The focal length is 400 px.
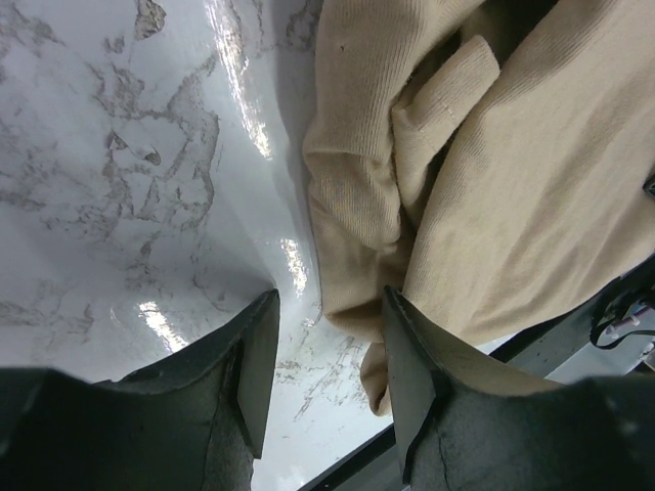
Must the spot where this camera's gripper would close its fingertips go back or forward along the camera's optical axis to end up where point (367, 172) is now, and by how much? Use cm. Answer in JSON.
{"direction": "back", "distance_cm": 3.5}

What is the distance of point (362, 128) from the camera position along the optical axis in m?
0.104

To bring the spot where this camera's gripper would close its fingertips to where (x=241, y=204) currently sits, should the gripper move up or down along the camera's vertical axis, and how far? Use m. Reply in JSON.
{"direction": "up", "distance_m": 0.032}

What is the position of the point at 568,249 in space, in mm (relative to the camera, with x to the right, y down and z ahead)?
(125, 1, 211)

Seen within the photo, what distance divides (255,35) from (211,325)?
9.6cm

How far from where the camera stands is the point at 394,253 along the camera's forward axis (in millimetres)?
147

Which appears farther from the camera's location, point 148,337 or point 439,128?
point 148,337

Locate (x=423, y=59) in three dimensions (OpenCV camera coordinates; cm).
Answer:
(2.3, -4.8, 10.2)

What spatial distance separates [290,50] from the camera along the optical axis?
0.104 m

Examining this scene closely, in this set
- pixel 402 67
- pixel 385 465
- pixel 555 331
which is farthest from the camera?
pixel 555 331

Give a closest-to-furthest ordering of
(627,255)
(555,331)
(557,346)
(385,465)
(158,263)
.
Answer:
1. (158,263)
2. (627,255)
3. (385,465)
4. (555,331)
5. (557,346)

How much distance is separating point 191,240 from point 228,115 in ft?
0.128

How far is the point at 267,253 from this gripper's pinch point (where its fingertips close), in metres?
0.029

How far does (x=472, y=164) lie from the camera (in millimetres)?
121

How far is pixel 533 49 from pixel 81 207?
0.399ft

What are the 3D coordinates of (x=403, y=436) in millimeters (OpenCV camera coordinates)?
(19, 50, 106)

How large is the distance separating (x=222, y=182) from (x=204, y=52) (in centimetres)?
3.5

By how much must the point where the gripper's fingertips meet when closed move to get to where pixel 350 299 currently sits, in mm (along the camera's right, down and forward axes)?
(9, 2, 13)

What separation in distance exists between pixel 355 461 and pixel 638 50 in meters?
0.303

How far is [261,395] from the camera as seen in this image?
0.366 feet

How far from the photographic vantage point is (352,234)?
5.43 inches

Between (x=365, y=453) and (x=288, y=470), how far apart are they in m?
0.088

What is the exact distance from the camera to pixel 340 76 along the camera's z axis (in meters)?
0.100

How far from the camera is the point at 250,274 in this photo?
14.0cm

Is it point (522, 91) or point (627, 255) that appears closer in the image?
point (522, 91)

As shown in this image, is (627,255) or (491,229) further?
(627,255)

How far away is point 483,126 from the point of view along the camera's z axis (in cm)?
11.3
